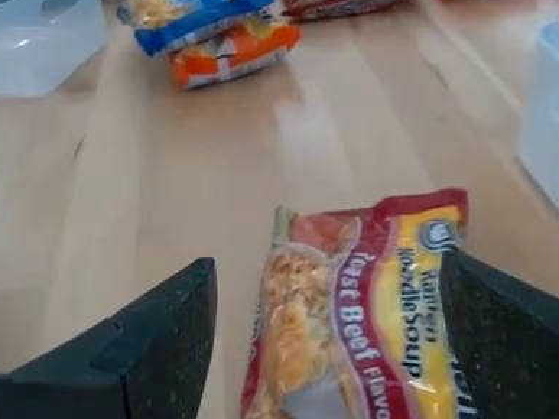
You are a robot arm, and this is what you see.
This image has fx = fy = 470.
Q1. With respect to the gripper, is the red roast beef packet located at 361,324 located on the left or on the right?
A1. Right, no doubt.

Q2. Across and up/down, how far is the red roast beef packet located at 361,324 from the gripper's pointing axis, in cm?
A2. Shift 2.3 cm right and 5.8 cm down.

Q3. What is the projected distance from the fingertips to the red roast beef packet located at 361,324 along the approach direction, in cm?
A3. Something like 6.8 cm.

